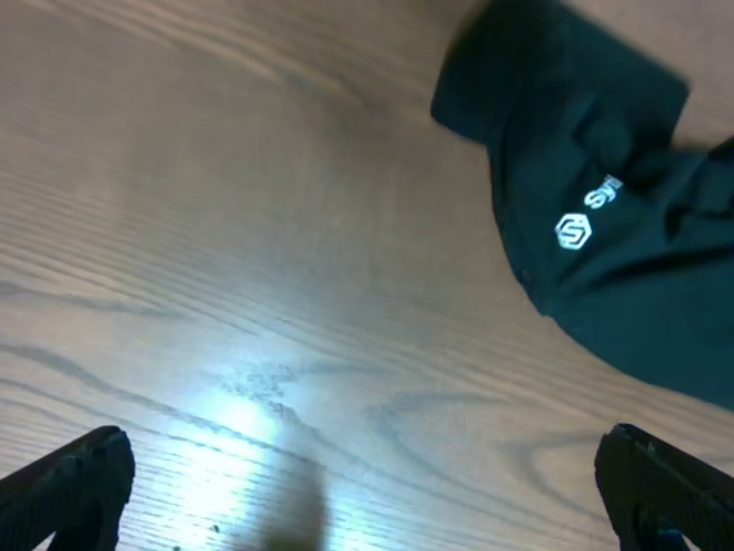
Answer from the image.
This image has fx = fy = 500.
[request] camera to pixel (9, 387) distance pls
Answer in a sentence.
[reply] It's 34.6 centimeters away.
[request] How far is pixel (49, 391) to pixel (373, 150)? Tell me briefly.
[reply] Somewhere around 28.7 centimeters.
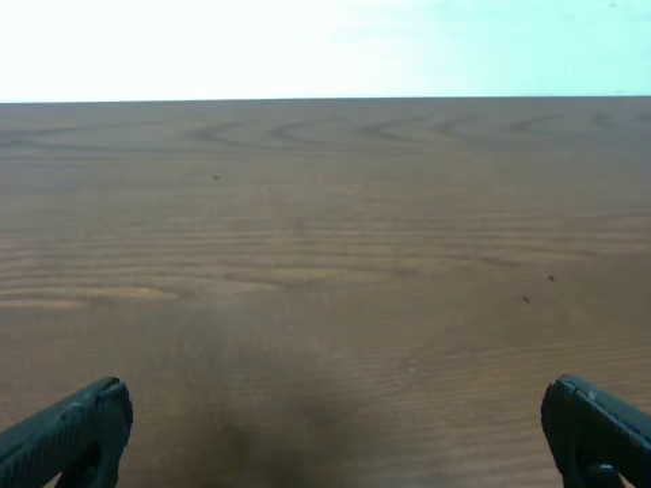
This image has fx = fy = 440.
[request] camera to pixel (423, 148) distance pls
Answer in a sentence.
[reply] It's 51.3 centimeters away.
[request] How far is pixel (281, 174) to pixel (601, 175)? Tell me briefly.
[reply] Somewhere around 36.0 centimeters.
